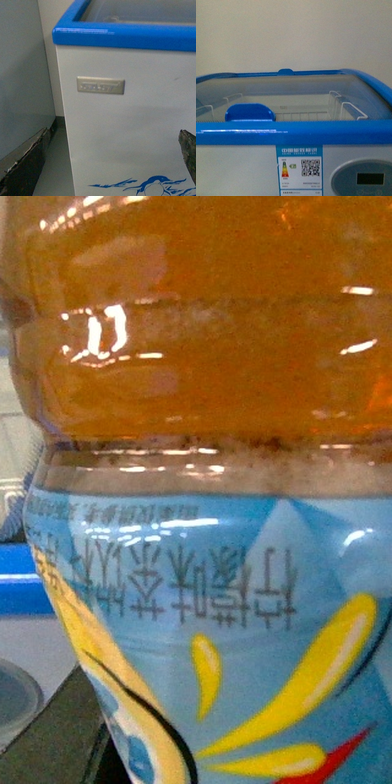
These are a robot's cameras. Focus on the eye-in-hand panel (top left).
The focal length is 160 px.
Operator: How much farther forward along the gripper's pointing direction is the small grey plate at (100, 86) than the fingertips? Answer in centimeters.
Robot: 14.6 cm.
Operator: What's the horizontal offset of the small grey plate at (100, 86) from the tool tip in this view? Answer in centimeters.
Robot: Left: 0.8 cm.
